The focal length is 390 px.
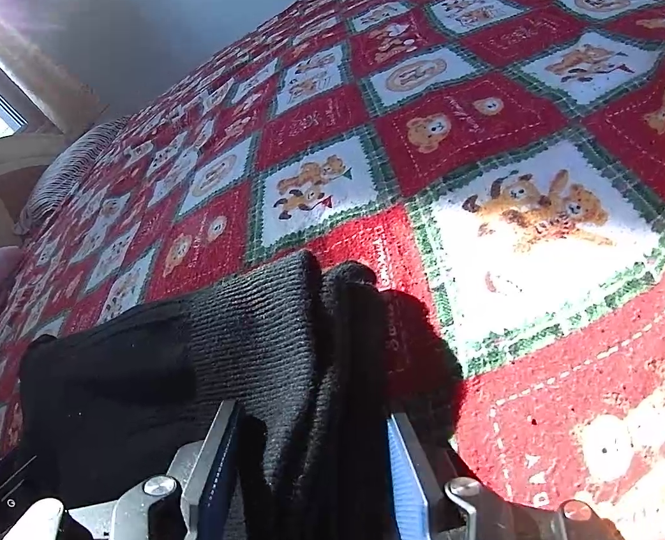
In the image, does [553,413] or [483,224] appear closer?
[553,413]

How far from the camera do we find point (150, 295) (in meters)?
0.260

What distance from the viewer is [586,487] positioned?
0.227 ft

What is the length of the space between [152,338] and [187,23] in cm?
242.5

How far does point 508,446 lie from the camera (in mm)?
90

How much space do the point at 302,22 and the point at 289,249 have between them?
0.718 meters

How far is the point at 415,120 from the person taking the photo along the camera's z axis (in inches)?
8.94

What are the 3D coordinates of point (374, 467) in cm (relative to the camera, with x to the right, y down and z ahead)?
(1.3, 5.6, 10.1)

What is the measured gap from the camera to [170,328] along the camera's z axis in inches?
5.86

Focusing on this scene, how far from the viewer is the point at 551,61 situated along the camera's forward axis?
19.4cm

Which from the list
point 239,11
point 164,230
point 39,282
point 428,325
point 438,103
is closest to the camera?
point 428,325

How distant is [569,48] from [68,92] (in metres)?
2.120

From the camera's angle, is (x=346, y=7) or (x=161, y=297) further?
(x=346, y=7)

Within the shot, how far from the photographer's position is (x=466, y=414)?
0.103 metres

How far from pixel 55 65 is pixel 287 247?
211.1 cm

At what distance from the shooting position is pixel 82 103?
1574 millimetres

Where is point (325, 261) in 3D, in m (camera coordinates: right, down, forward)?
(-0.003, -0.004, 0.184)

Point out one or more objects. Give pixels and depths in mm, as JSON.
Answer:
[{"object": "pants", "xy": [279, 380], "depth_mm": 117}]
